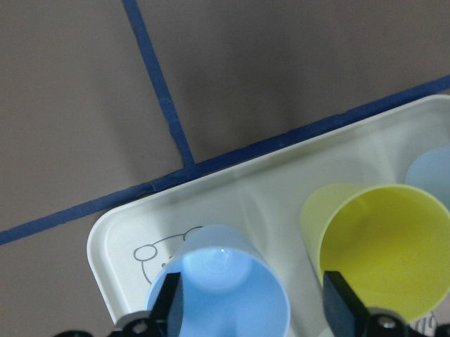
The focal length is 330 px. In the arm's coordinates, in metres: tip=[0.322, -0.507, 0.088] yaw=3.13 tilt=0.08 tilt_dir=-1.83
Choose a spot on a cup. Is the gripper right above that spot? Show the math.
Cup: at (380, 234)
Where the gripper would land: (242, 243)
Offset right in the picture ≈ 0.095 m
Offset up in the picture ≈ 0.008 m
Picture right, in the arm's axes = (cos(yaw), sin(yaw)) = (cos(3.13), sin(3.13)) = (-1.000, 0.012)
Picture up, in the arm's axes = (-sin(yaw), cos(yaw)) = (-0.012, -1.000)
Move = offset right × picture right + offset up × picture up = 0.095 × (-1.000, 0.012) + 0.008 × (-0.012, -1.000) = (-0.095, -0.007) m
Goal = tip + move = (0.322, -0.507) + (-0.095, -0.007) = (0.227, -0.514) m
Distance to move = √((-0.095)² + (-0.007)²) = 0.095 m
Lined up (within 0.02 m)? 0.095 ≥ 0.02, so no
